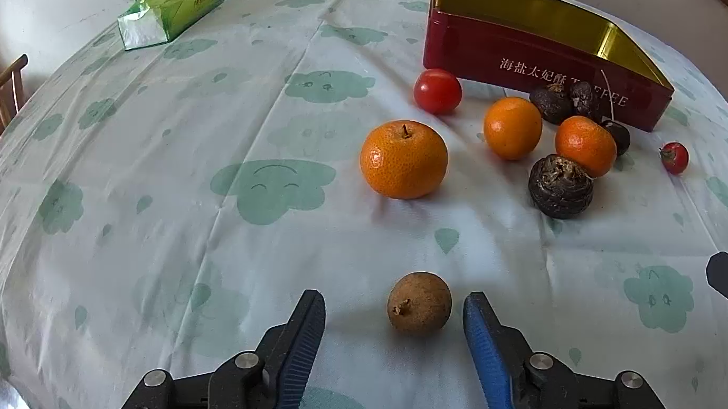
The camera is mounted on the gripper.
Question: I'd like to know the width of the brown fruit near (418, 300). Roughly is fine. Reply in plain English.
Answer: It's about 0.02 m across.

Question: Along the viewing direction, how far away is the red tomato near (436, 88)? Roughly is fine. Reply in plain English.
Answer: Depth: 0.19 m.

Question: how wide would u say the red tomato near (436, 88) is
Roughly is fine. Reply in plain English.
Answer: About 0.03 m.

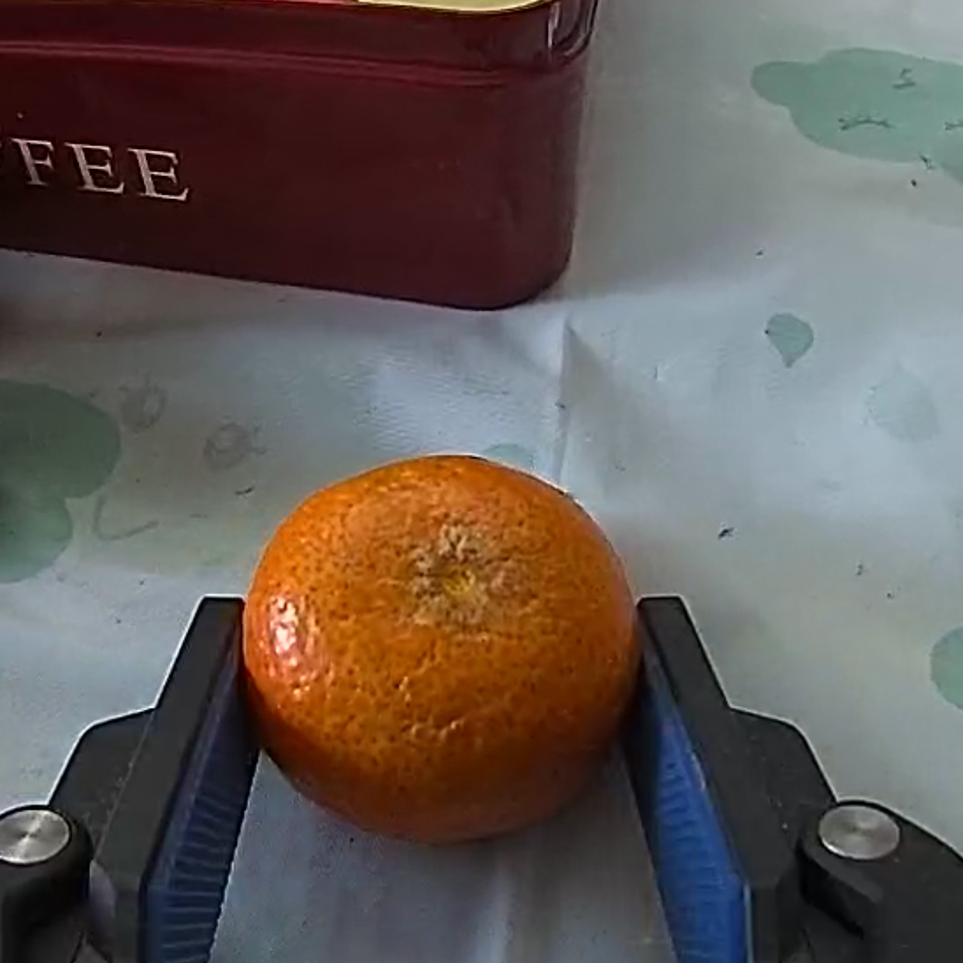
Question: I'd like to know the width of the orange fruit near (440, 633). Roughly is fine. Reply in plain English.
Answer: It's about 0.04 m across.

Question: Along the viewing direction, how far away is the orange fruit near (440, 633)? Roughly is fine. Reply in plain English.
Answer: Depth: 0.10 m.

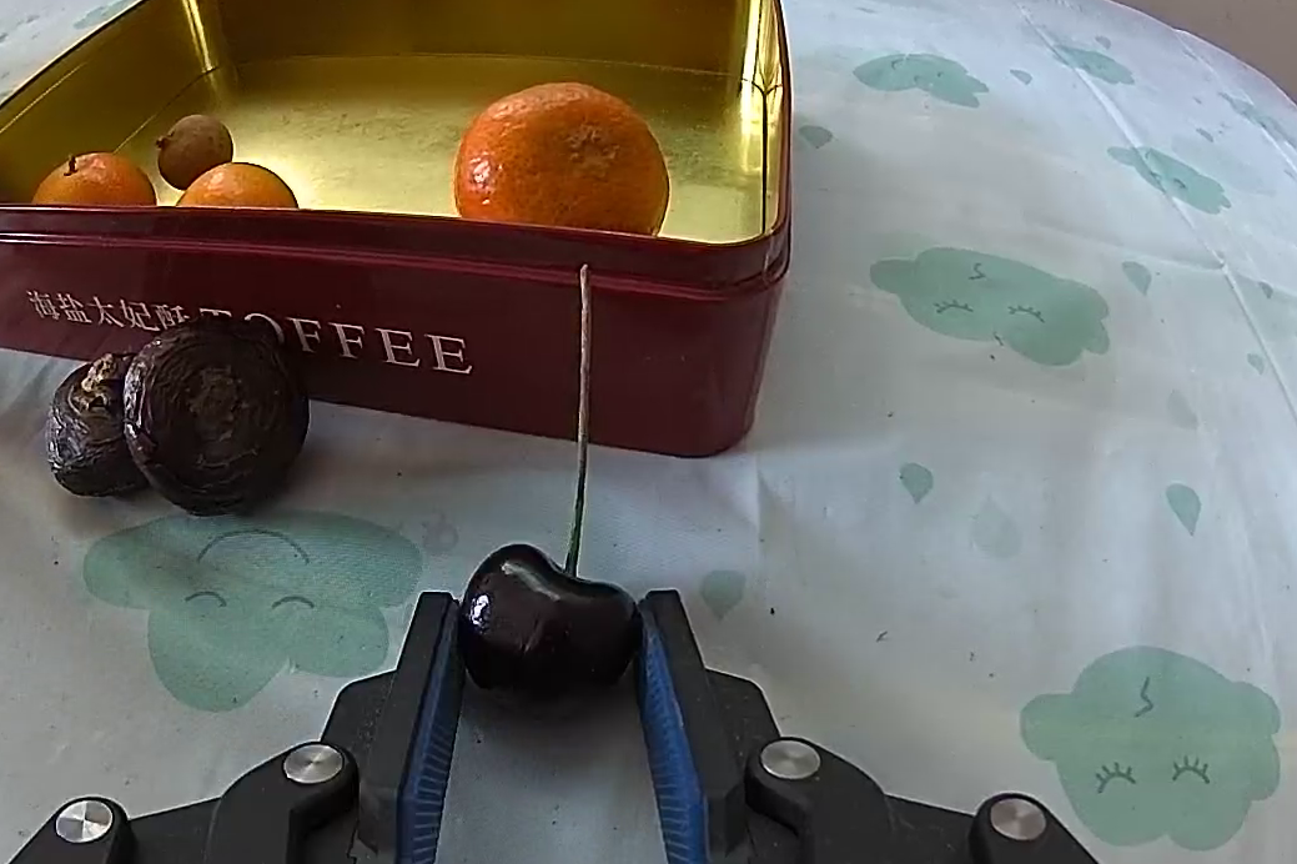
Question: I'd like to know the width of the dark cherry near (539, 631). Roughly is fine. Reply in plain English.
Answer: It's about 0.03 m across.

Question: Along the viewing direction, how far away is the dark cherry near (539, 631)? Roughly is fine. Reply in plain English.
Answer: Depth: 0.11 m.

